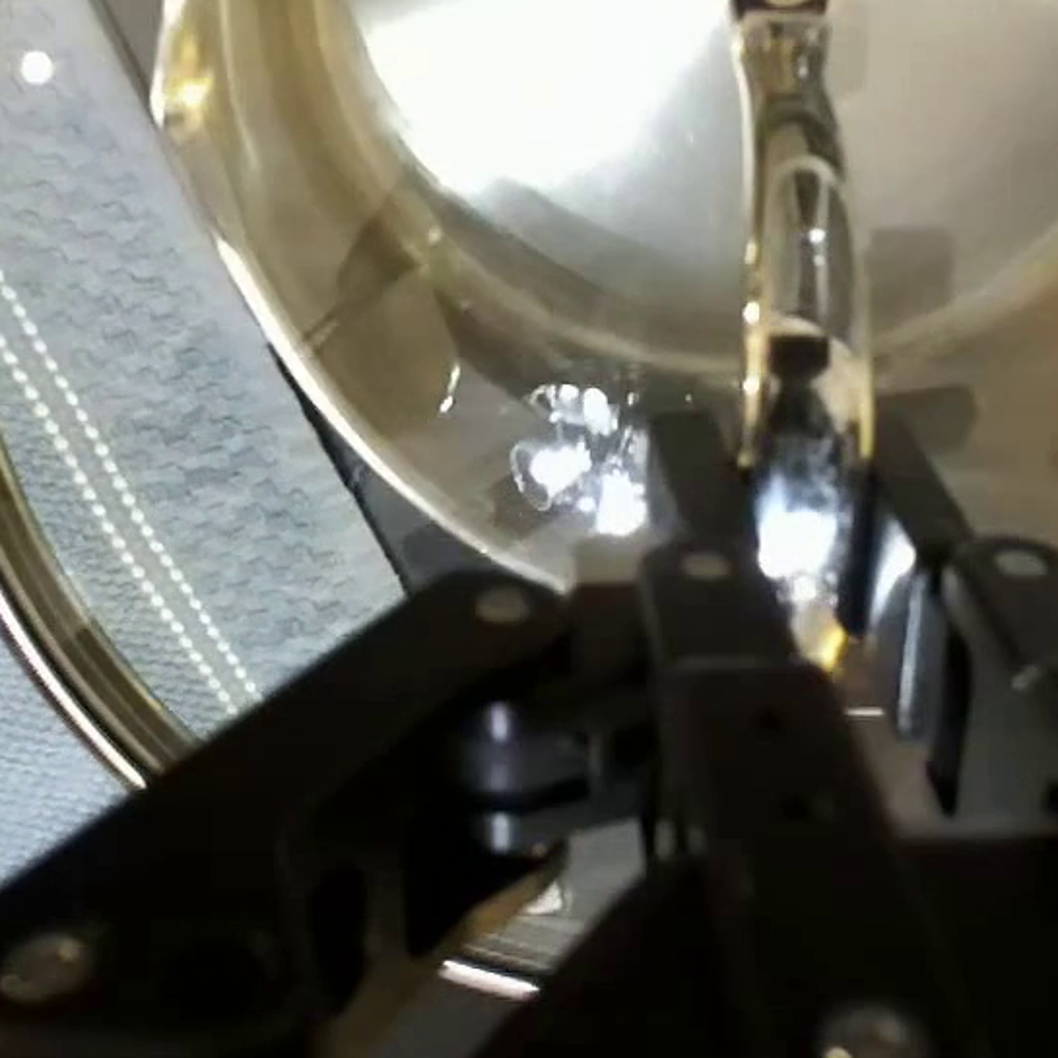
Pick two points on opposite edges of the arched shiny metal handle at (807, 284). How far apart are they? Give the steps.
Real size ≈ 1.4 cm
Edges: (746, 287), (865, 283)
Size in the image = √((865 - 746)² + (287 - 283)²) = 119 px
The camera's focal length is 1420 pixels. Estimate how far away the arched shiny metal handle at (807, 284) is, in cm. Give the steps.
Distance from the camera = focal length × real size / size in the image = 1420 × 1.4 / 119 = 16.7 cm
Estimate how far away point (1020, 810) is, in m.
0.110
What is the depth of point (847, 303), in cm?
16.5
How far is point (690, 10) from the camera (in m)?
0.318
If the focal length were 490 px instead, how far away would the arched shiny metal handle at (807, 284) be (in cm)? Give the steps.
Distance from the camera = focal length × real size / size in the image = 490 × 1.4 / 119 = 5.8 cm
